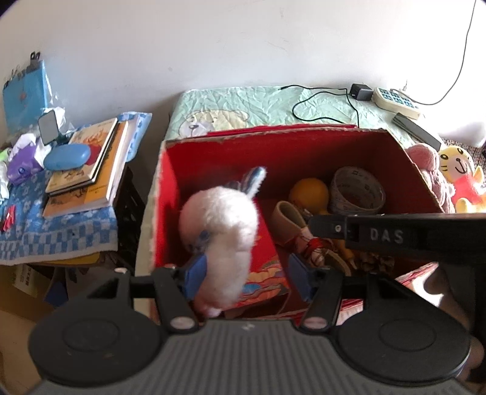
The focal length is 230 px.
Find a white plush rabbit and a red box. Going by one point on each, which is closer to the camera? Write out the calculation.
White plush rabbit: pixel (220, 213), depth ≈ 18.9 cm
Red box: pixel (292, 154), depth ≈ 27.5 cm
Compare the depths: 18.9 < 27.5
Closer to the camera: white plush rabbit
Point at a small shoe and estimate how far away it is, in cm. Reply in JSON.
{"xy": [287, 227], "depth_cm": 26.8}
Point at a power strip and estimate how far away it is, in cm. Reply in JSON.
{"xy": [388, 100], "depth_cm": 53.8}
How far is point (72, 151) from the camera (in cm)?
35.4
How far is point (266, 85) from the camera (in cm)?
59.5
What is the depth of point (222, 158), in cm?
26.2
